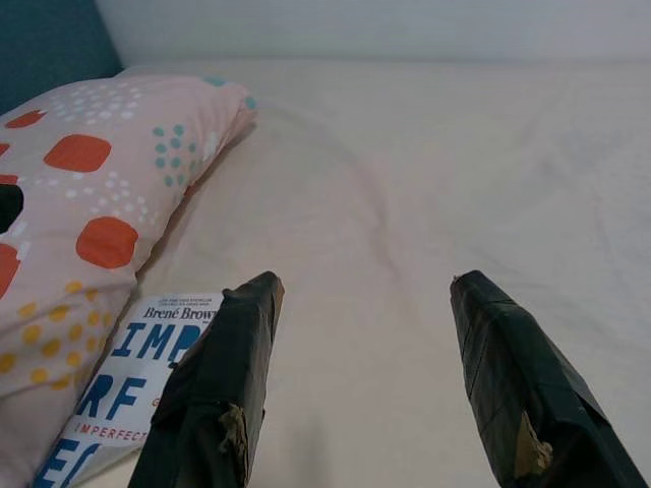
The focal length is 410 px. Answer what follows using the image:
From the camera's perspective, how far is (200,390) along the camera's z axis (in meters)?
0.063

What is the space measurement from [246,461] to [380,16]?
0.904 metres

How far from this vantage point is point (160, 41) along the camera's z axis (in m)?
0.920

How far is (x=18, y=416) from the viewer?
31.7 centimetres

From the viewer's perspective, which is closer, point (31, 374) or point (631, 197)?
point (31, 374)

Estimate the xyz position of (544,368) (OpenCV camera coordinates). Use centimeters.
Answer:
(3.5, 2.1, 6.7)

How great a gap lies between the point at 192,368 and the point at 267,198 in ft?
1.689

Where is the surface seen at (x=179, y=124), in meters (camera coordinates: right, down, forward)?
(-0.188, -0.149, 0.532)

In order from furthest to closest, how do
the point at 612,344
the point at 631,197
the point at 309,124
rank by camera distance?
the point at 309,124, the point at 631,197, the point at 612,344

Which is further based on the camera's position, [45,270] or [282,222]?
[282,222]

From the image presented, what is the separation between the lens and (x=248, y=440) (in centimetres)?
6.9

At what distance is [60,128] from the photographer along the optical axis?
0.474m

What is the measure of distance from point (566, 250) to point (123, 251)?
479 mm

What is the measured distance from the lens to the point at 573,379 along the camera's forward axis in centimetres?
6.6

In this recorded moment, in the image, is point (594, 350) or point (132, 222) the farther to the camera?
point (132, 222)

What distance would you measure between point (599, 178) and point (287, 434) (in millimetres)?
508

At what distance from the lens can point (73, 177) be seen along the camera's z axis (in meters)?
0.424

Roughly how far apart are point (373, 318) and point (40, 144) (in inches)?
16.06

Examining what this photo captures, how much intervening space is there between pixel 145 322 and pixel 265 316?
399mm

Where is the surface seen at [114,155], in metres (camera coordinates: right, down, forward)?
(-0.235, -0.095, 0.458)

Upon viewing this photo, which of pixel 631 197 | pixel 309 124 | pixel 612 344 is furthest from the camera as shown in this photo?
pixel 309 124

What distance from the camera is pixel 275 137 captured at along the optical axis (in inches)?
26.85

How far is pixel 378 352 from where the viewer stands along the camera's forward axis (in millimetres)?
396
